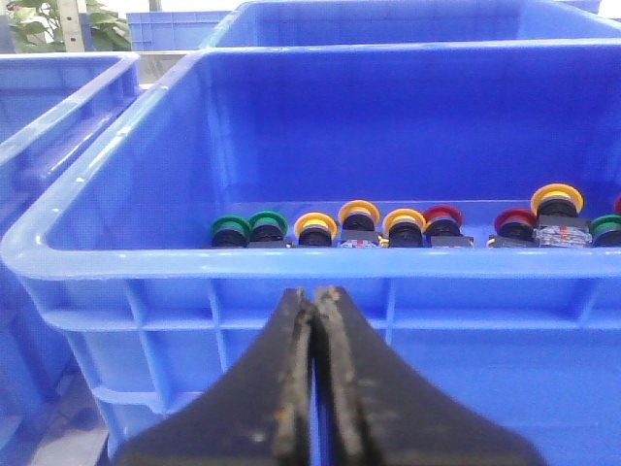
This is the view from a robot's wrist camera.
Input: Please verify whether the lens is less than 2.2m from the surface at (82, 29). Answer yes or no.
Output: Yes.
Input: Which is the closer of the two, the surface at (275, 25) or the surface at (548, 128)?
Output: The surface at (548, 128).
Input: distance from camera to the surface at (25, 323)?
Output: Roughly 0.263m.
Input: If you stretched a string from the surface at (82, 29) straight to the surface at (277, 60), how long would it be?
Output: Roughly 1.048m.
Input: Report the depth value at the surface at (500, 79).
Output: Roughly 0.436m.
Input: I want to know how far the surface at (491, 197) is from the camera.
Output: Roughly 0.498m.
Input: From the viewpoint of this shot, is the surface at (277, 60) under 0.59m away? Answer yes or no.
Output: Yes.
